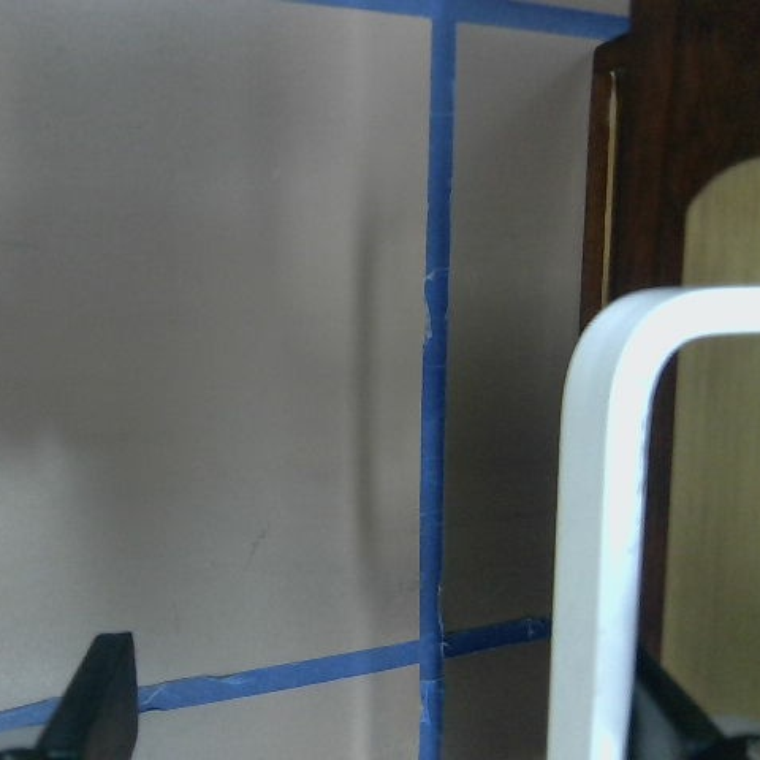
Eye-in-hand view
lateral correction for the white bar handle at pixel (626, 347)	right
